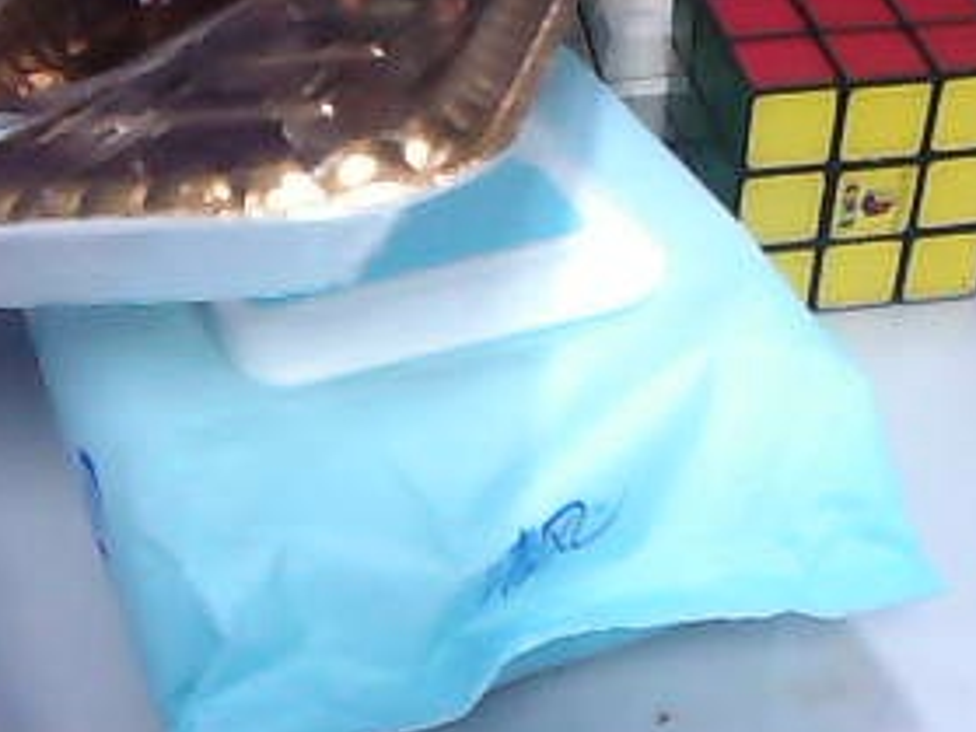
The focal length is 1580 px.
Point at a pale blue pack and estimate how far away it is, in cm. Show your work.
Position in the image: (474, 527)
Edge pixels: (100, 540), (804, 305)
Size in the image = sqrt((804 - 100)**2 + (540 - 305)**2) = 742 px
Real size ~ 11.8 cm
Depth = focal length * real size / size in the image = 1580 * 11.8 / 742 = 25.1 cm
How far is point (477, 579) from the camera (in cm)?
23.2
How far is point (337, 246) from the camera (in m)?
0.187
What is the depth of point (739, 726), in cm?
25.4
